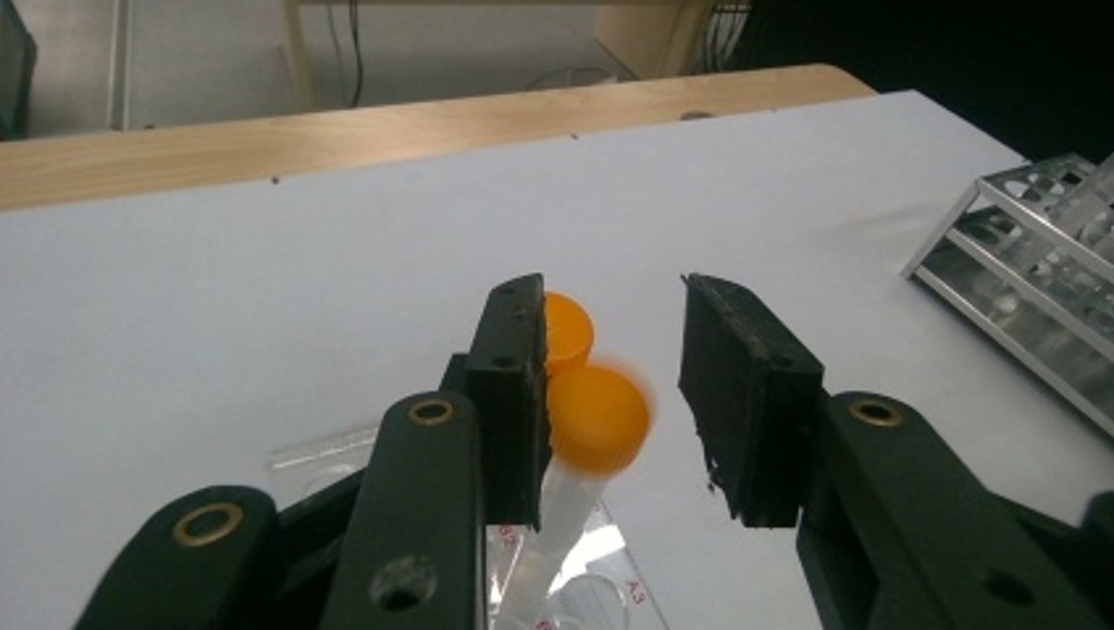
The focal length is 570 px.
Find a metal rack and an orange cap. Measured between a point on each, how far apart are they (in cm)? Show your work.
Metal rack: pixel (1010, 261), depth: about 30.5 cm
Orange cap: pixel (597, 400), depth: about 9.5 cm
Offset in the image plane: about 24.3 cm
Depth offset = 30.5 - 9.5 = 21.0 cm
Distance = sqrt(offset in the image plane^2 + depth offset^2) = sqrt(24.3^2 + 21.0^2) = 32.1 cm
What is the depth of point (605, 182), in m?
0.373
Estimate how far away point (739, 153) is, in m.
0.427
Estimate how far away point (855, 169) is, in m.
0.438
